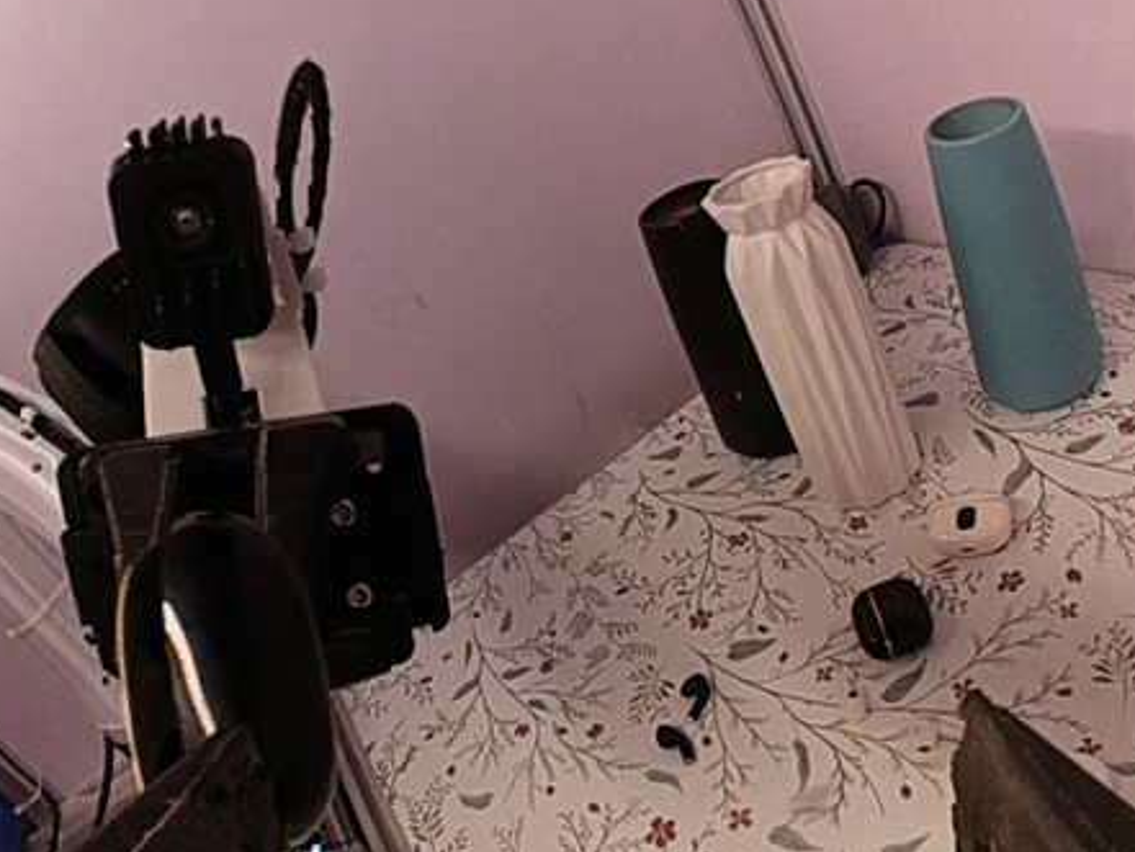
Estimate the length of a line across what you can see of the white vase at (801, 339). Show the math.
True size ≈ 7.7 cm
Endpoints: (759, 357), (871, 312)
Size in pixels = √((871 − 759)² + (357 − 312)²) = 121 px
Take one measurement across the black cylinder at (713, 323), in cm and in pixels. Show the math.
True size ≈ 22.0 cm
Endpoints: (673, 191), (754, 457)
Size in pixels = √((754 − 673)² + (457 − 191)²) = 278 px
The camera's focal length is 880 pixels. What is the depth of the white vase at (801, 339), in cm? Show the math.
Depth = focal length × true size ÷ size in pixels = 880 × 7.7 ÷ 121 = 56.0 cm
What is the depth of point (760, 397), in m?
0.656
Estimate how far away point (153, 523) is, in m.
0.165
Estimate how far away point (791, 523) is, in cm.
61.1
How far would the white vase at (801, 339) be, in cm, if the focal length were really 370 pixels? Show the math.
Depth = focal length × true size ÷ size in pixels = 370 × 7.7 ÷ 121 = 23.5 cm
